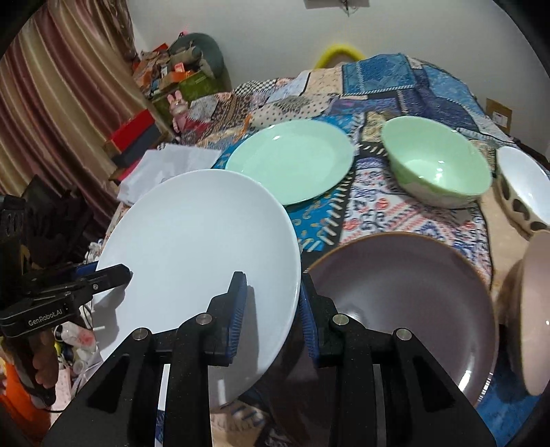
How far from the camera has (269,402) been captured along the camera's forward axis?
118 mm

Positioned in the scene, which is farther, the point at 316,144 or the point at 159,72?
the point at 159,72

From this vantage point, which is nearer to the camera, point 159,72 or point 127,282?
point 127,282

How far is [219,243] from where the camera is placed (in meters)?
0.161

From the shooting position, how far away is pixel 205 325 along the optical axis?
0.240ft

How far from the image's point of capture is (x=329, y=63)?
1.088m

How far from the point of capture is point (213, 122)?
86.2cm

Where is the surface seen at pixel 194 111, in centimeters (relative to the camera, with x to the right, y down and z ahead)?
(-34.8, -54.3, 84.0)

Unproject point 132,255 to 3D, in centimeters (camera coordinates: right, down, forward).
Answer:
(-13.1, 2.6, 17.4)

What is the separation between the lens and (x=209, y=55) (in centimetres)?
115.5

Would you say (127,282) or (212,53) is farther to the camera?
(212,53)

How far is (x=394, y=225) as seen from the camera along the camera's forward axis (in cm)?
17.6

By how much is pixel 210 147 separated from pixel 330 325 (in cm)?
72.6

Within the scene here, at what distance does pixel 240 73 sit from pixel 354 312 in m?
1.818

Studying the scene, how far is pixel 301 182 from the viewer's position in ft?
0.855

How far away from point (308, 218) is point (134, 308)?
0.189 metres

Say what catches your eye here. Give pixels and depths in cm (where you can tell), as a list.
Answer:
- pale pink dish (533, 309)
- brown-rimmed mauve plate (406, 292): 13.5 cm

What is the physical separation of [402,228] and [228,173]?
0.163 metres
